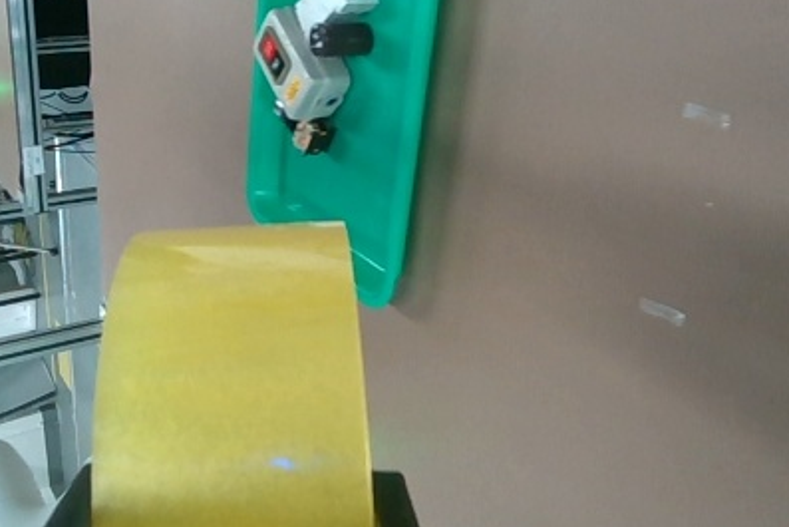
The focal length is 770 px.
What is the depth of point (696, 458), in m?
0.490
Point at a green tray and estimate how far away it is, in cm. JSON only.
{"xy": [358, 185], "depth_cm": 73.9}
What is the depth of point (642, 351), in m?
0.511
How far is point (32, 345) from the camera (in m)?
1.572
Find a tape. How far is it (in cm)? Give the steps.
Location: (229, 464)
Opposite edges: (94, 476), (367, 460)
Span in the image = √((367 − 94)² + (476 − 460)²) = 273 px
Actual span ≈ 5.1 cm
Depth = focal length × actual span ÷ span in the image = 770 × 5.1 ÷ 273 = 14.4 cm
